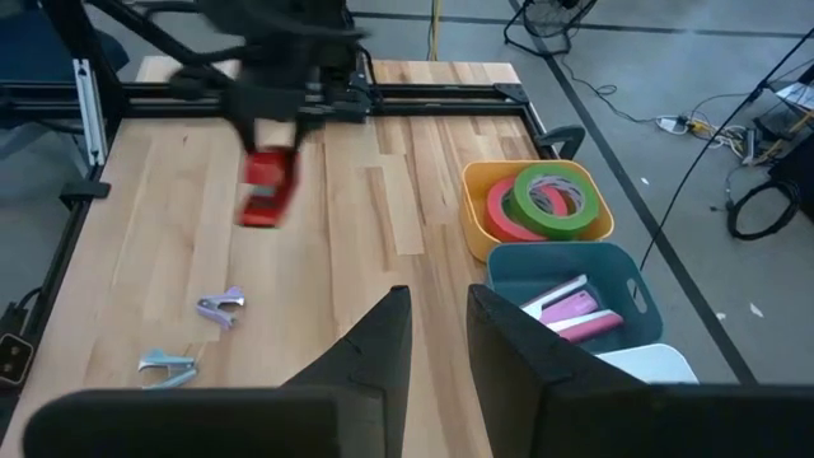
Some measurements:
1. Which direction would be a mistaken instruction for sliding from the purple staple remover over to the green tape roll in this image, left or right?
left
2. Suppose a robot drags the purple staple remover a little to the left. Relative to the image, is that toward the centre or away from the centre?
away from the centre
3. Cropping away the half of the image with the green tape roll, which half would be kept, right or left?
left
